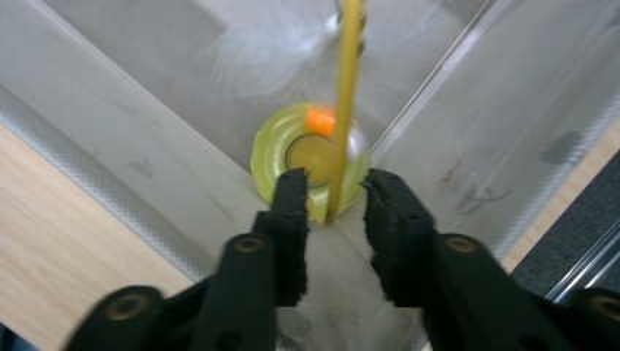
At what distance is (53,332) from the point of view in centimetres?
29.5

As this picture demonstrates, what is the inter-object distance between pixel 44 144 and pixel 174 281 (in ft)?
0.780

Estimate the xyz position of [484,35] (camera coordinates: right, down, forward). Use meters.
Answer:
(0.144, -0.114, 0.259)

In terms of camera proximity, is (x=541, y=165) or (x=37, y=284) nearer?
(x=541, y=165)

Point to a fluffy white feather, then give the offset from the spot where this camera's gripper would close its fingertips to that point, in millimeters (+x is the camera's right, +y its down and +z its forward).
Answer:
(271, 50), offset (-41, -112, 157)

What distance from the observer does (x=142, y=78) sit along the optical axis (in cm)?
26.9

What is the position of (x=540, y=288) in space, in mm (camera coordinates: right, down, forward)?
(689, 340, 941)

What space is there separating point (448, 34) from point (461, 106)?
0.114 meters

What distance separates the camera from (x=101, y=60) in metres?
0.266

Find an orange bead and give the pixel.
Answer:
(319, 122)

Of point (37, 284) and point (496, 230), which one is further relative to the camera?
point (37, 284)

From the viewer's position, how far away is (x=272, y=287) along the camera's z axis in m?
0.060

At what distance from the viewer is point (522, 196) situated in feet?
0.300

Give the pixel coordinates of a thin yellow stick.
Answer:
(345, 110)

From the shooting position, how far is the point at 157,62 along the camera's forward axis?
10.57 inches

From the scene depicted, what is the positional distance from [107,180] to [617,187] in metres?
1.248

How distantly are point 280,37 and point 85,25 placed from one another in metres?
0.165

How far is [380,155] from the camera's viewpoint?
0.273 metres

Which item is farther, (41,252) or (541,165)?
(41,252)

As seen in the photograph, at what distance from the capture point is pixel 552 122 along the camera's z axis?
0.336ft
